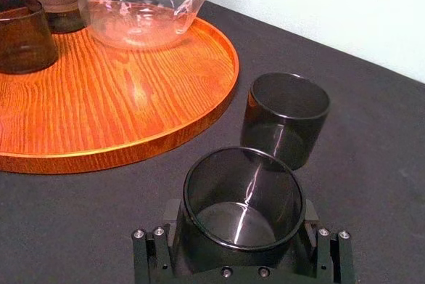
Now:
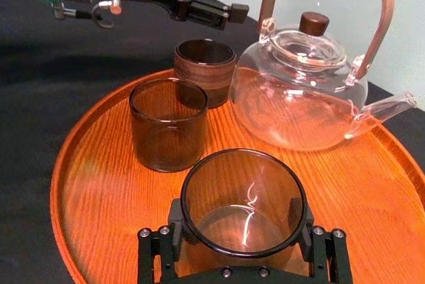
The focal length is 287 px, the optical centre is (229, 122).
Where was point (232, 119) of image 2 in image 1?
[89, 38]
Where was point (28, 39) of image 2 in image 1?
out of view
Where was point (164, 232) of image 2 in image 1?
on the gripper
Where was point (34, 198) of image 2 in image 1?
out of view
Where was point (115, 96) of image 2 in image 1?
out of view
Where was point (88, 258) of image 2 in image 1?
out of view
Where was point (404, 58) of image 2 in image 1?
out of view
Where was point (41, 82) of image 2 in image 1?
out of view
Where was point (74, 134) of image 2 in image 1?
out of view
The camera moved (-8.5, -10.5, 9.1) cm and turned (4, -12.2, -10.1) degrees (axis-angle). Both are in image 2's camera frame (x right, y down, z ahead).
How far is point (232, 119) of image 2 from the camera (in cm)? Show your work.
Same point in image 1: (89, 38)
Lens distortion: small
Corrected for the turn = (89, 38) rotated by (-4, 12.2, 10.1) degrees = (173, 48)
Disparity in y = 48 - 119 = -71 px
Pixels from centre = 48 - 122 = -74 px
Depth = (focal length · move down - pixels from centre · move ahead) / disparity = (287 · (-10.5) - (-74) · 9.1) / (-71) = (-3013.5 - (-673.4)) / (-71) = -2340.1 / (-71) = 33.0 cm
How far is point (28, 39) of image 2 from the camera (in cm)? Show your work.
Same point in image 1: out of view, so can't triangulate
Estimated depth ≈ 43.0 cm
